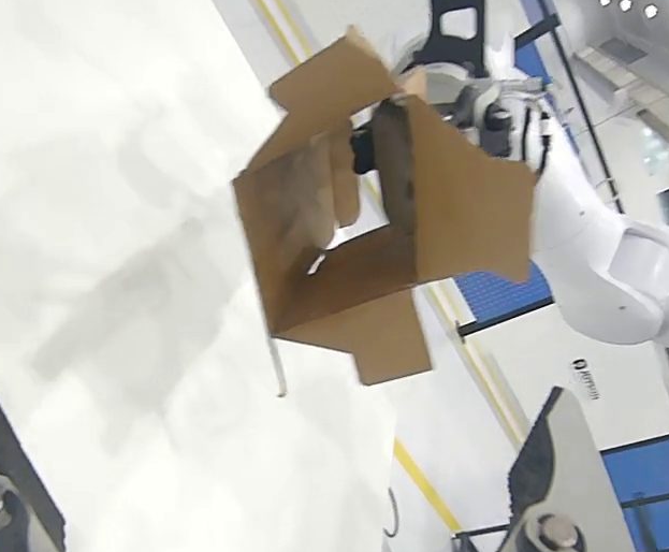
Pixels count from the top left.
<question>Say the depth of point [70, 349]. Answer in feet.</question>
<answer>around 0.9 ft</answer>
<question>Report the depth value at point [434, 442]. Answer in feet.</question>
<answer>around 8.2 ft</answer>
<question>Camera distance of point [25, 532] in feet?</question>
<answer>around 0.2 ft</answer>
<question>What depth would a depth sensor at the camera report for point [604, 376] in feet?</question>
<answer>around 11.5 ft</answer>
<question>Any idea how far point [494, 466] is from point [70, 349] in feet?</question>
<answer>around 10.6 ft</answer>
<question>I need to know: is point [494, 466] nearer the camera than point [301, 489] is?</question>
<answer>no</answer>
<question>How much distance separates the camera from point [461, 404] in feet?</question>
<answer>around 10.0 ft</answer>
